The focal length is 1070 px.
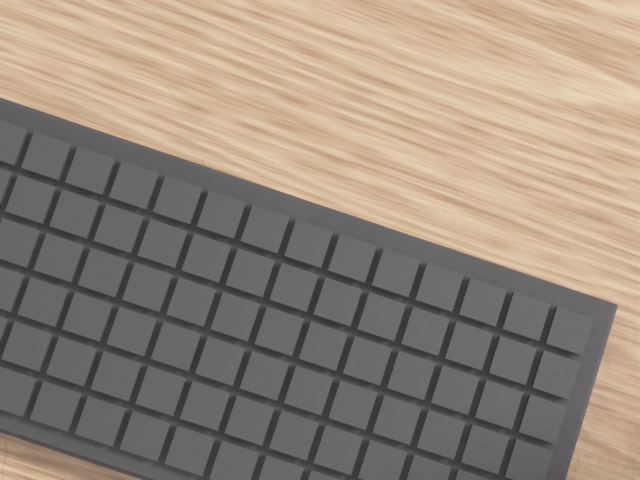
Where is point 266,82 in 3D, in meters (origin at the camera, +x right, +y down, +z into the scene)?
(-0.023, -0.068, 0.466)

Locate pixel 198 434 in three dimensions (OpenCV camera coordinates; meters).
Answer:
(-0.049, 0.079, 0.434)

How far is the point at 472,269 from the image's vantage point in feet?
1.471

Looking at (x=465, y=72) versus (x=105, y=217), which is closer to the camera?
(x=105, y=217)

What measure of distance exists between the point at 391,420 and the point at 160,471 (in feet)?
0.315

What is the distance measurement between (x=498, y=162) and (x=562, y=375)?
9.5 cm

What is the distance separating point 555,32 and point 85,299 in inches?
9.19

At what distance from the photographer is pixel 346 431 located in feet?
1.440

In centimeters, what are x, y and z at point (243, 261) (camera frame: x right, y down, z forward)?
(-3.1, 0.9, 44.2)

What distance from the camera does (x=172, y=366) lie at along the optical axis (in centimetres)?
43.9

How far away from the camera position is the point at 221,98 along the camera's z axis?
0.465 m

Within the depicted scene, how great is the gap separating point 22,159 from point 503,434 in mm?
229

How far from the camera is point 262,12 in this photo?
469 millimetres

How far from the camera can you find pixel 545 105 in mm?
471

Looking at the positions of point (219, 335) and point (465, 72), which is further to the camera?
point (465, 72)

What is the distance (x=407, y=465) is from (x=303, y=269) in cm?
9.1

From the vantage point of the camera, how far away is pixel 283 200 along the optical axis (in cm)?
44.8

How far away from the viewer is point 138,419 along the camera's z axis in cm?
43.4

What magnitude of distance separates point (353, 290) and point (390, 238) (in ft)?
0.089

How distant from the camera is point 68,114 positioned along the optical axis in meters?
0.461
